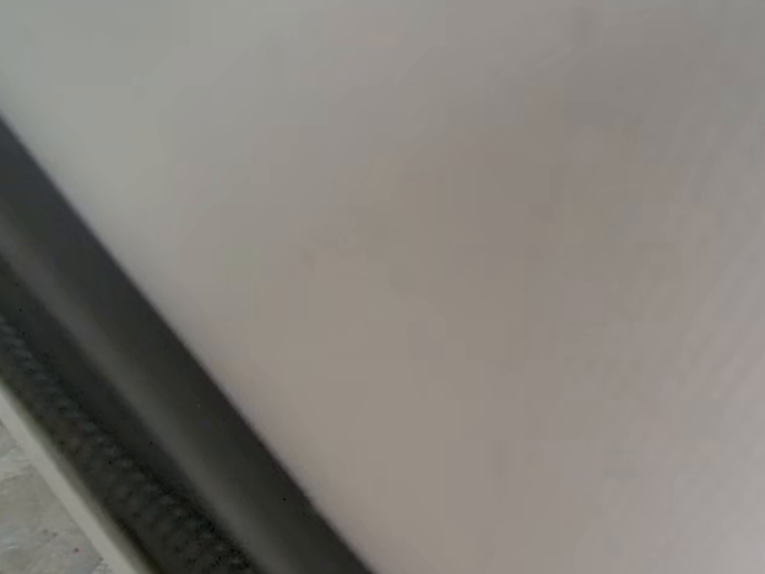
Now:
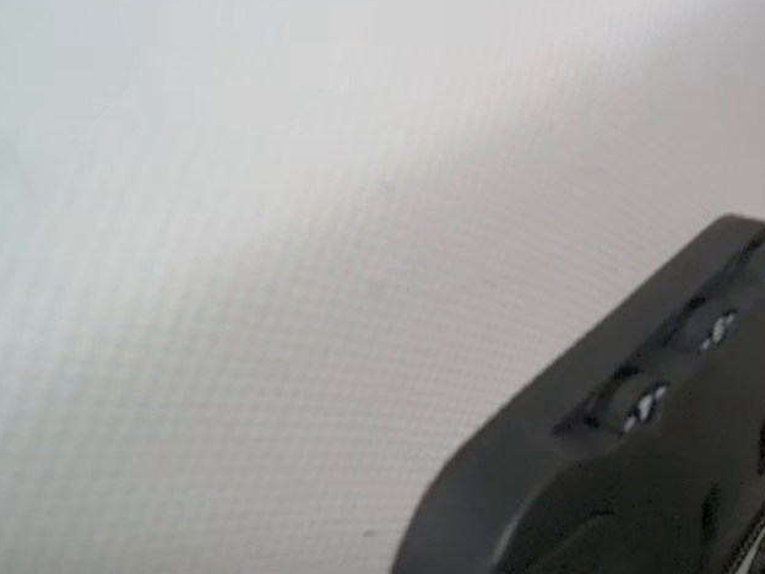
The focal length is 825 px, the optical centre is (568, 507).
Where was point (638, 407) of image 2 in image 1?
moved
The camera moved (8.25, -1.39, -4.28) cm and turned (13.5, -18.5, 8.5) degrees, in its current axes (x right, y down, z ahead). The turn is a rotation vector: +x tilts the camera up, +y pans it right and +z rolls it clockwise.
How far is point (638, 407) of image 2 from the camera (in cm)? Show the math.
Match in image 1: it moved, so can't triangulate
Depth ≈ 9.5 cm
